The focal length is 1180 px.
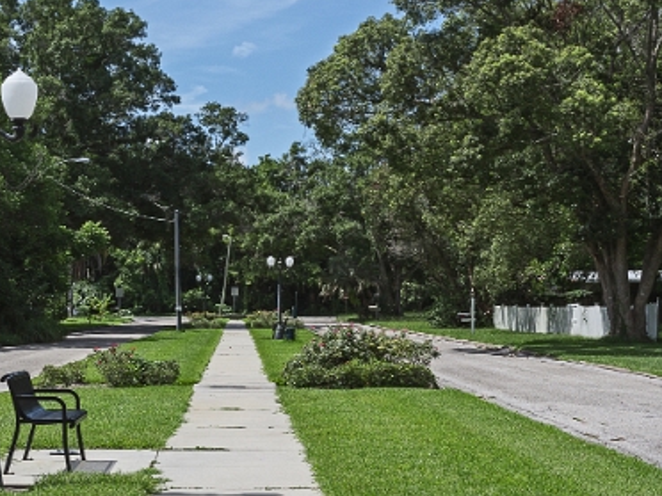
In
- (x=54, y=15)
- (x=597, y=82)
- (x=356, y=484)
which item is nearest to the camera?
(x=356, y=484)

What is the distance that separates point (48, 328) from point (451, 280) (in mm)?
26781

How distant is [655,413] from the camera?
18.3m

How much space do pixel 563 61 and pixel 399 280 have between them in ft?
147

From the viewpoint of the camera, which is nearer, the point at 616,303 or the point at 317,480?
the point at 317,480

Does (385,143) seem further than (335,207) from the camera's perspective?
No

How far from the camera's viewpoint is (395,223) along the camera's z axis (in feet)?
216

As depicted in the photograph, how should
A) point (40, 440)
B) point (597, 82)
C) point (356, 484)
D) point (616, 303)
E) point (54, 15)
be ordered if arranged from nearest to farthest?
point (356, 484), point (40, 440), point (597, 82), point (616, 303), point (54, 15)

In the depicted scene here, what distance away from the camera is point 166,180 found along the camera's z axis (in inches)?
2853

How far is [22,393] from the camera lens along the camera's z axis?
36.5ft

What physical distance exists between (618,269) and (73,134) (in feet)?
122

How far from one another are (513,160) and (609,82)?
4.76 m

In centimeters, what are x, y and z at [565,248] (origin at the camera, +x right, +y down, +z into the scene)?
(978, 4, 5042)

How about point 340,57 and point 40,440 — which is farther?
point 340,57

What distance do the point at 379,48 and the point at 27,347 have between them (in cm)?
1590

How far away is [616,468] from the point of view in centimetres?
1143

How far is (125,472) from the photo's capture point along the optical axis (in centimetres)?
1062

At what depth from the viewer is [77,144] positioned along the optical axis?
6868 centimetres

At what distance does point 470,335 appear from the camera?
51292mm

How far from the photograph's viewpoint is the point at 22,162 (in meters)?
46.8

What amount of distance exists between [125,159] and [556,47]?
38.7 m

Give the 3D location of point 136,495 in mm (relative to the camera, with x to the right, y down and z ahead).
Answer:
(-1554, 1975, 9212)

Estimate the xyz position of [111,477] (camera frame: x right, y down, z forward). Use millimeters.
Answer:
(-1938, 2026, 10176)
